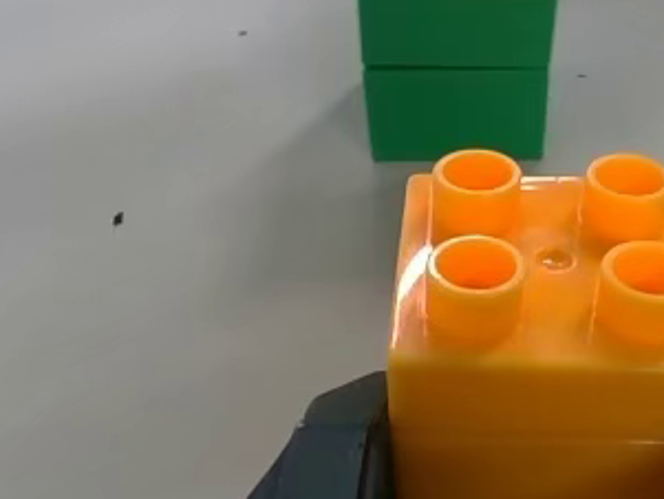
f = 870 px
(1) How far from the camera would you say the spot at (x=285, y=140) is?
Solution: ~17.3 centimetres.
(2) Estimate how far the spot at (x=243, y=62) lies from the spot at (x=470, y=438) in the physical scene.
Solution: ~13.0 centimetres.
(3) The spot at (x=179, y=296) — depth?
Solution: ~14.4 centimetres.
